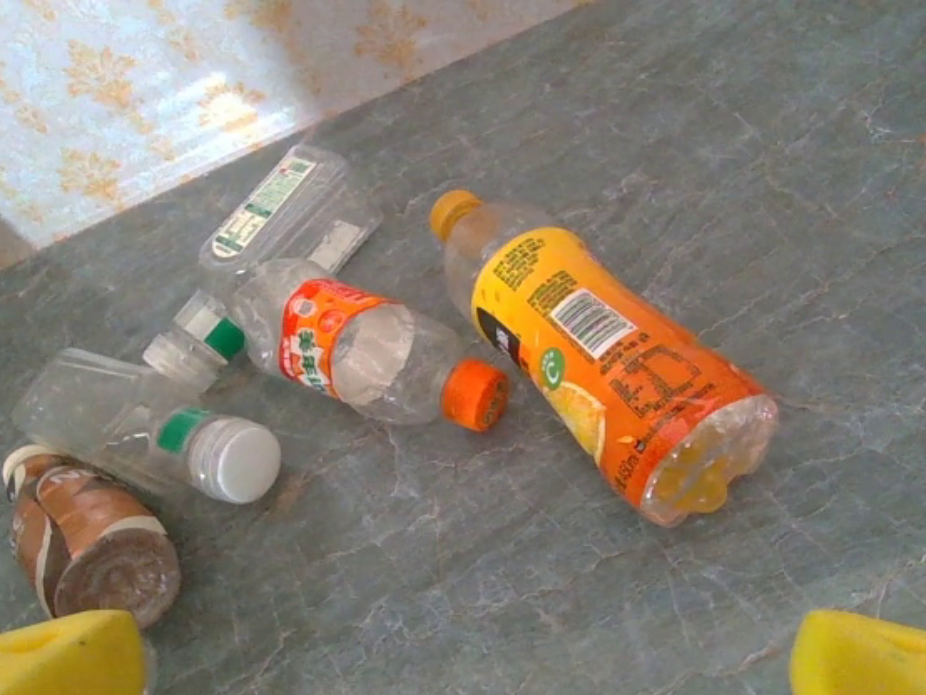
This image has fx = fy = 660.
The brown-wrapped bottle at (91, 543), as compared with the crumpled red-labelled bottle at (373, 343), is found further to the left in the image.
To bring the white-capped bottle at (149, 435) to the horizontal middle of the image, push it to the right.
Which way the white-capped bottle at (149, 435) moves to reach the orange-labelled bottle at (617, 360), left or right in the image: right.
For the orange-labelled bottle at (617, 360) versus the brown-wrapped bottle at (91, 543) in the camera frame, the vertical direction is up.
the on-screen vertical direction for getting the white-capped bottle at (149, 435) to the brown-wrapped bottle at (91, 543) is down
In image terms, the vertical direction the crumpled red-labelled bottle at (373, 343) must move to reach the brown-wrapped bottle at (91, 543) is down.
